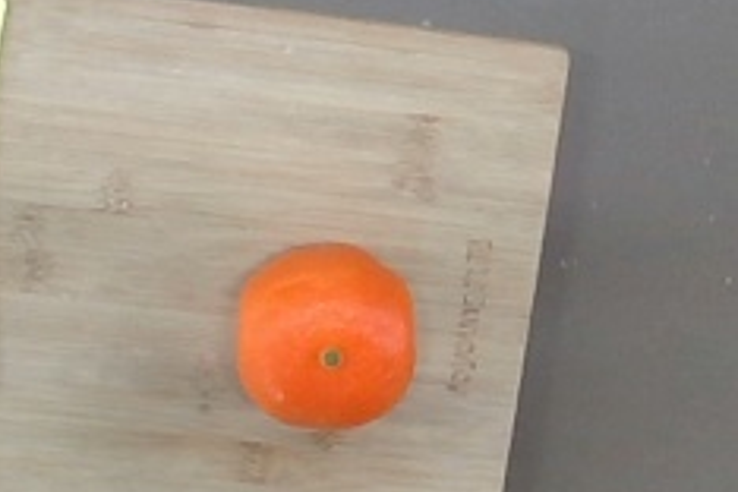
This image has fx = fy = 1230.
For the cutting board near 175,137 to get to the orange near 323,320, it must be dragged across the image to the right.
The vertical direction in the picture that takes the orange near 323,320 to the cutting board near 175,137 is up.
